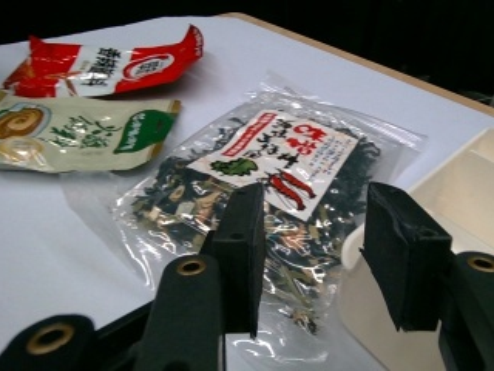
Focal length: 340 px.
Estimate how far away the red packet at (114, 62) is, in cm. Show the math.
Physical size ~ 19.9 cm
Endpoints: (16, 69), (201, 56)
Apparent size = sqrt((201 - 16)**2 + (69 - 56)**2) = 185 px
Distance from the camera = focal length * physical size / apparent size = 340 * 19.9 / 185 = 36.6 cm
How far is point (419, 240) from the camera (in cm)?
7.0
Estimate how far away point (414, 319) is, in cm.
7.5
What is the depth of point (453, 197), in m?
0.249
